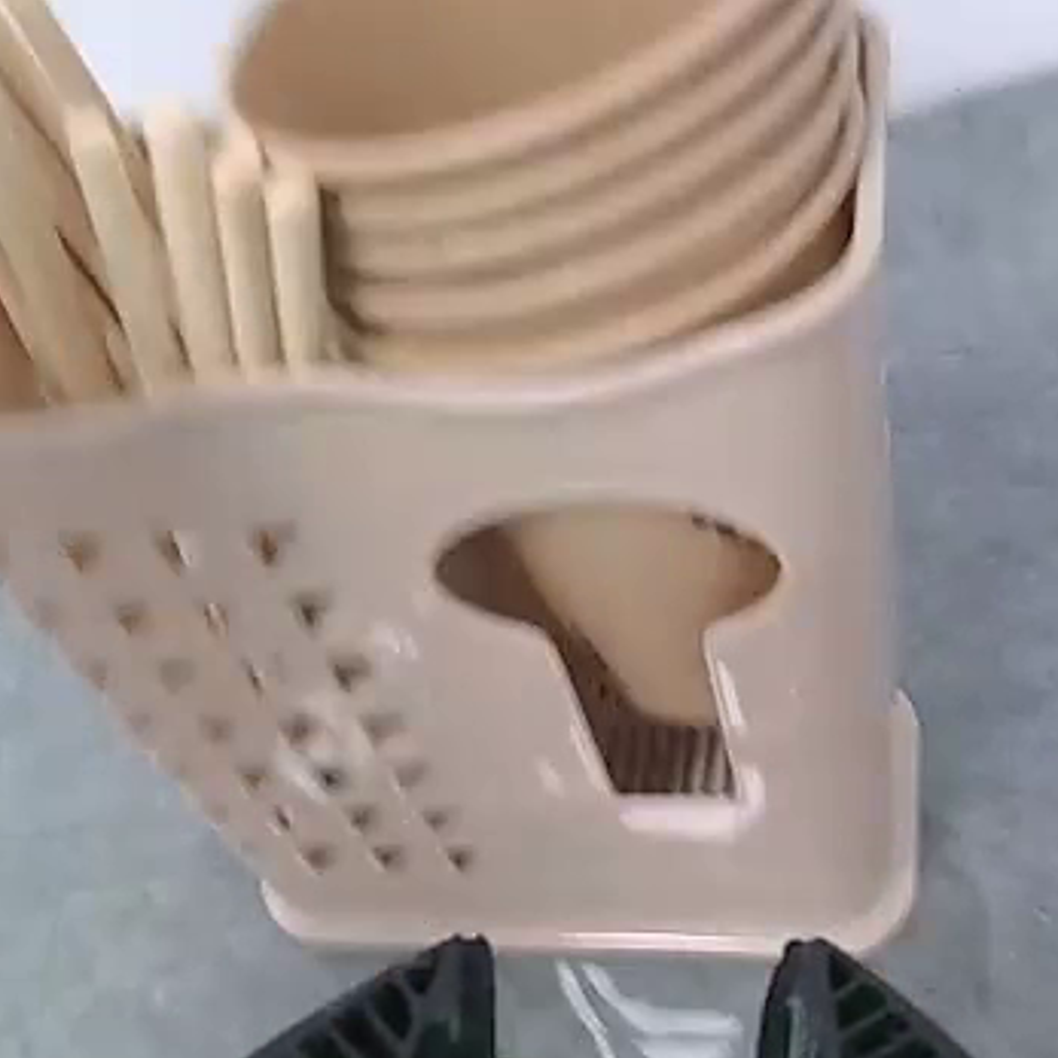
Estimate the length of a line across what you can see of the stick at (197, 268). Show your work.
True span: about 3.2 cm
Endpoints: (170, 104), (215, 375)
Span in pixels = sqrt((215 - 170)^2 + (375 - 104)^2) = 275 px
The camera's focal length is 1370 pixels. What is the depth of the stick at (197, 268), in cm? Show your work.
Distance from the camera = focal length * true span / span in pixels = 1370 * 3.2 / 275 = 15.9 cm
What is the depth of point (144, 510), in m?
0.19
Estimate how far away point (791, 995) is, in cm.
12.1
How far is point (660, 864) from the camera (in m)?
0.26
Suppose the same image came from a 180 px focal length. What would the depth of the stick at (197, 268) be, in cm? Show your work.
Distance from the camera = focal length * true span / span in pixels = 180 * 3.2 / 275 = 2.1 cm
